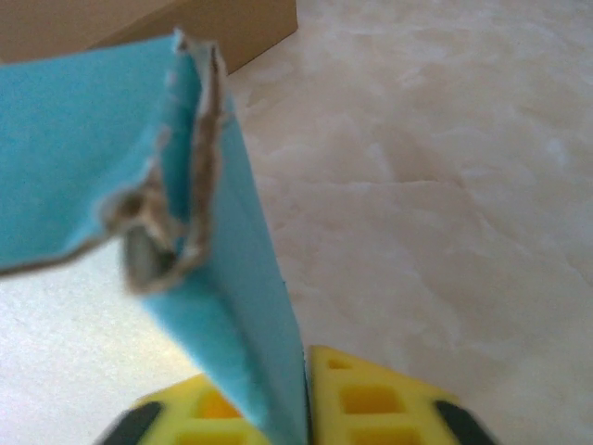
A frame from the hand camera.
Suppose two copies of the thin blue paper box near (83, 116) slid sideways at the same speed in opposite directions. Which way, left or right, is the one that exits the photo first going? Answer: Left.
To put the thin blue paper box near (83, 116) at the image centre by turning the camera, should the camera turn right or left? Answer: Left.
